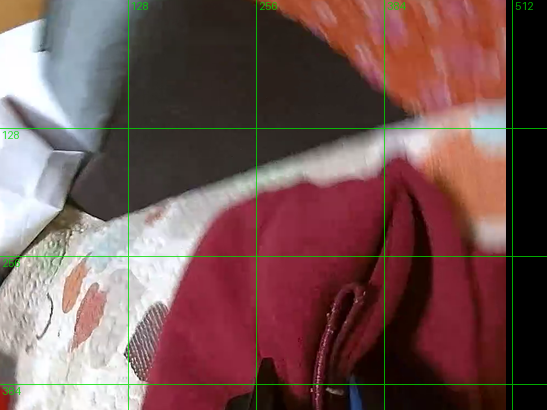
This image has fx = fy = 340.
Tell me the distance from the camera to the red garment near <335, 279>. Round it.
0.13 m
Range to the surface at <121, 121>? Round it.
0.46 m
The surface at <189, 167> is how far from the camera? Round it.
0.45 m
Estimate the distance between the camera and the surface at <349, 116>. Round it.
0.32 m
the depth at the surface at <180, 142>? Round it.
0.43 m
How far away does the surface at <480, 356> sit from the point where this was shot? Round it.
0.11 m
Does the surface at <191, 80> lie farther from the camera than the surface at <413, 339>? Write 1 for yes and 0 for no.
1
